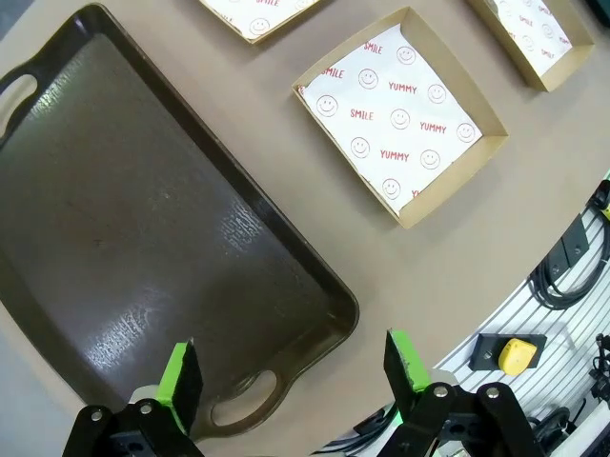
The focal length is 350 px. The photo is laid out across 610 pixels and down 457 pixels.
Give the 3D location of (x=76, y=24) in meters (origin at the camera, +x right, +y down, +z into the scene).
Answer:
(-0.211, -0.201, 0.235)

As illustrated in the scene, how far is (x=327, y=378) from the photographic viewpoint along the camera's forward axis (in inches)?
12.32

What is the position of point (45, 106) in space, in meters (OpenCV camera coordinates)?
(-0.252, -0.128, 0.260)

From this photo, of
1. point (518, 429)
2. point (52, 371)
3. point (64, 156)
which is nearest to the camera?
point (518, 429)

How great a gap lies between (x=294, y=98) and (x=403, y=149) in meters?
0.10

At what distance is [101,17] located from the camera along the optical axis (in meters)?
0.24

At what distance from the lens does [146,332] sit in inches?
11.64

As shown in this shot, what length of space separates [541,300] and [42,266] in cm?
69.4

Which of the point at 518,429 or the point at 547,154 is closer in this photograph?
the point at 518,429

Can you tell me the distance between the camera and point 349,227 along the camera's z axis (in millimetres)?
294

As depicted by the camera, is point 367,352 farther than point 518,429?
Yes

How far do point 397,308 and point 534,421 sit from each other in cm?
50.9

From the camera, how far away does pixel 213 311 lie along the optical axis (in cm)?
29.5

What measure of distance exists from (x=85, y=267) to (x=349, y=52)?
31.0cm

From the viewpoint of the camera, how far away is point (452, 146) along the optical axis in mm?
288

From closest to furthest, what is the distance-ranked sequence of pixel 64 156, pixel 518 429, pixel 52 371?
pixel 518 429 < pixel 64 156 < pixel 52 371

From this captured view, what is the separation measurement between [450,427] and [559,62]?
409mm

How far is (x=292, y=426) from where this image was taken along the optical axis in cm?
31.9

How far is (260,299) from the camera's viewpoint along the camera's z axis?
29.5 centimetres

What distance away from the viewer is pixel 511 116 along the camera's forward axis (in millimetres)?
287

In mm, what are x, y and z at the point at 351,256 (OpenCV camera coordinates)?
(46, 18, 298)

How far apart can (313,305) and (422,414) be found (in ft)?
0.71

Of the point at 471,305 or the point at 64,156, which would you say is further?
the point at 471,305
